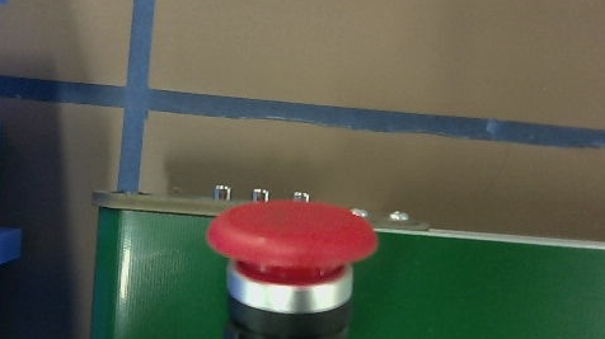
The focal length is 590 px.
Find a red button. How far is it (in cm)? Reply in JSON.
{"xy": [281, 240], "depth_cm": 13.1}
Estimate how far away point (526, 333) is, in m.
0.208
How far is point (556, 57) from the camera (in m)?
0.274
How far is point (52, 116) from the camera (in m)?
0.277
